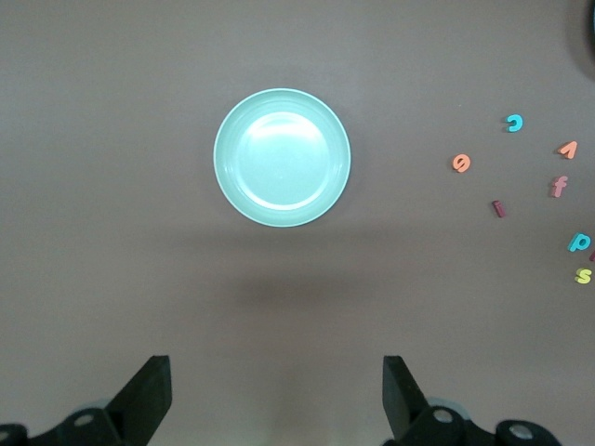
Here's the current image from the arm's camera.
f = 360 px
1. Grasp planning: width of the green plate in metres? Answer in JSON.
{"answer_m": 0.195}
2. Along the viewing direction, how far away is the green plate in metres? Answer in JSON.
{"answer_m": 0.535}
